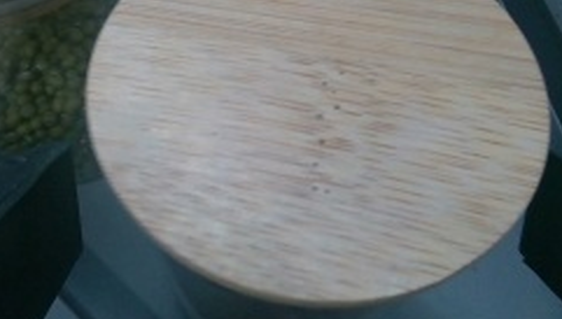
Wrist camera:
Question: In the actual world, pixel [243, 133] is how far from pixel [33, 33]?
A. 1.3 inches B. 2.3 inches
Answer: B.

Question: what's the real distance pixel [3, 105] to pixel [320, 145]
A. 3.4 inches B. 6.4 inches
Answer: A.

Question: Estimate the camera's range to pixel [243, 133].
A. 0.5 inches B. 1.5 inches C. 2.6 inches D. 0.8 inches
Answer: C.

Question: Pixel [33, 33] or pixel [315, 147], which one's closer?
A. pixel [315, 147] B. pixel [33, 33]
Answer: A.

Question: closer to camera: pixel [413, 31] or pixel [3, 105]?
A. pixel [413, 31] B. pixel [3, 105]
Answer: A.

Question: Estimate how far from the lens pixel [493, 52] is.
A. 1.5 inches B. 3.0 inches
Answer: B.

